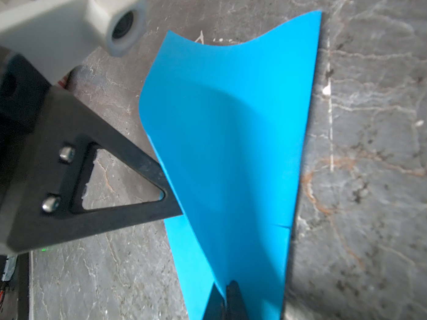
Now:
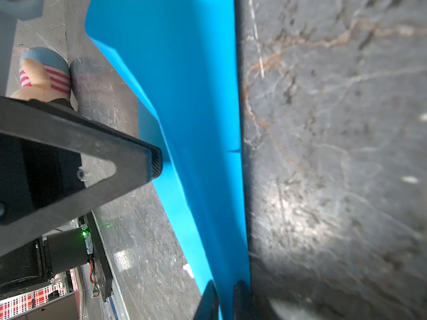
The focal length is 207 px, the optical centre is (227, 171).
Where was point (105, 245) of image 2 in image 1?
[34, 274]
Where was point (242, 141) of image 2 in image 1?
[294, 217]
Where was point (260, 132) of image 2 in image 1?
[319, 216]
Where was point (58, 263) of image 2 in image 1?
out of view
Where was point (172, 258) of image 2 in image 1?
[154, 318]
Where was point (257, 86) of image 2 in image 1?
[324, 176]
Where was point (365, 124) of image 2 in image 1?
out of view
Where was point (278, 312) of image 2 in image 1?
out of view
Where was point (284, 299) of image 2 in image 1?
out of view
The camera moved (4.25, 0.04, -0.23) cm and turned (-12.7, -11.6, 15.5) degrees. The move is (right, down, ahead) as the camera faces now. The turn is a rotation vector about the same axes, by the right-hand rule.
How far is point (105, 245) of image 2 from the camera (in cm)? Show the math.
In image 1: (34, 274)
Lens distortion: small, but non-square pixels can throw off triangulation
Depth ≈ 32.5 cm
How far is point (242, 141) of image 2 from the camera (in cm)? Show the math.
In image 1: (294, 217)
Lens distortion: small
Without the rotation = (294, 217) rotated by (12.7, 11.6, -15.5) degrees = (347, 146)
Parallax in x = 347 - 242 = 105 px
Pixels from centre = 347 - 227 = 120 px
Depth = (focal length × move right - pixels from centre × move ahead) / parallax = (207 × 4.25 - 120 × (-0.23)) / 105 = (879.75 - (-27.6)) / 105 = 907.35 / 105 = 8.6 cm
